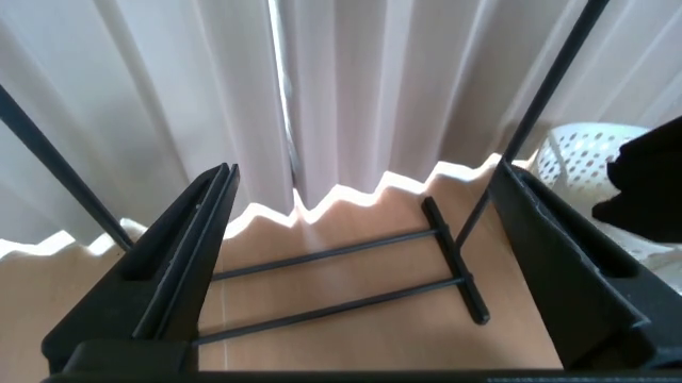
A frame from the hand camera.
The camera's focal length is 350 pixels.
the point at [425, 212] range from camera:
44.8 inches
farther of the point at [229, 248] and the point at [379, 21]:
The point at [229, 248]
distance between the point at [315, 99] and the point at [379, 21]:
8.6 inches
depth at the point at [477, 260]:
40.9 inches
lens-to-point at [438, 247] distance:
42.0 inches
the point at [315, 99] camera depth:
31.6 inches
